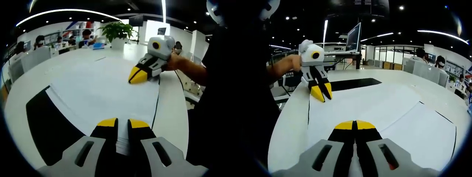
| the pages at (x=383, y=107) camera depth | 18 cm |
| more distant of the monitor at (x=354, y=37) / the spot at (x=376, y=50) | the spot at (x=376, y=50) |
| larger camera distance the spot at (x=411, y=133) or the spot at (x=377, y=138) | the spot at (x=411, y=133) |
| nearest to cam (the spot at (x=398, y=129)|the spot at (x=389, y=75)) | the spot at (x=398, y=129) |
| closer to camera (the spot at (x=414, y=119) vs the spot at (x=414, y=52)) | the spot at (x=414, y=119) |
